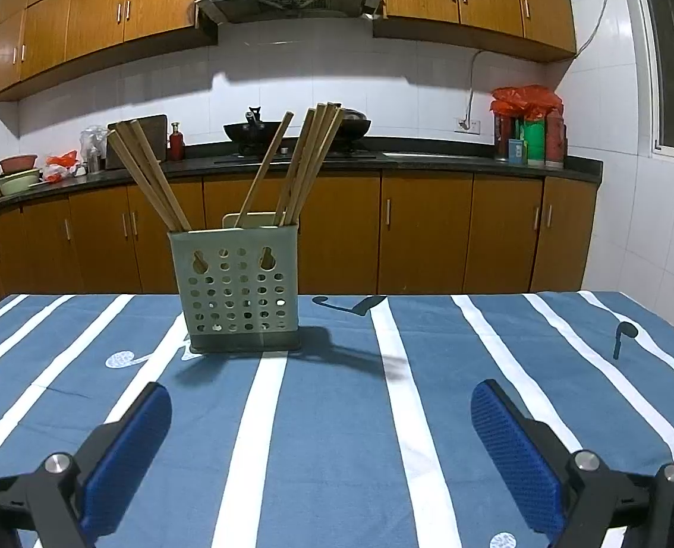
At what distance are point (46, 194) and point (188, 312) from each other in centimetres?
177.3

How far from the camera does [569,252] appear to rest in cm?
165.0

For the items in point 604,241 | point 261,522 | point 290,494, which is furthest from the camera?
point 604,241

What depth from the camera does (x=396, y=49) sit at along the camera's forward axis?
1.806 metres

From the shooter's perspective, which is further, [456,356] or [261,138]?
[261,138]

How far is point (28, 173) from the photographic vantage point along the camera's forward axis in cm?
168.1

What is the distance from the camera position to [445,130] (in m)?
1.975

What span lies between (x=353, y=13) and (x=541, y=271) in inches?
67.87

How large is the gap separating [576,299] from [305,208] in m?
1.188

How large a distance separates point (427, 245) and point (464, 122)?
0.920 metres

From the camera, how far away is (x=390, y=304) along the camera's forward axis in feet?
1.731

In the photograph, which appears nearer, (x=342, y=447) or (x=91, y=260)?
(x=342, y=447)

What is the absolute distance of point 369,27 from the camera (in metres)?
1.757

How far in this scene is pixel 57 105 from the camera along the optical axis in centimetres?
176.4

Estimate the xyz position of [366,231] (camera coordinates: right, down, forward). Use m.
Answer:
(0.129, -0.186, 1.588)

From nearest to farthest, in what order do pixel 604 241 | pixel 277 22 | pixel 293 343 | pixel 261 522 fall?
pixel 261 522, pixel 293 343, pixel 604 241, pixel 277 22

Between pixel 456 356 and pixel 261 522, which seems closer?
pixel 261 522

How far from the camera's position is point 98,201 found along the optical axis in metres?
1.465

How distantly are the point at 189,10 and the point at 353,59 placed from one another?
0.951m

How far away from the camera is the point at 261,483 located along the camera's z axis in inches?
9.10

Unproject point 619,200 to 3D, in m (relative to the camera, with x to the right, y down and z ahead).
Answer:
(1.393, -0.370, 1.373)

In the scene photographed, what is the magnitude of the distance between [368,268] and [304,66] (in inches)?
47.47

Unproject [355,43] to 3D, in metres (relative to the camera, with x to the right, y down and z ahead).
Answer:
(0.119, -1.323, 1.792)
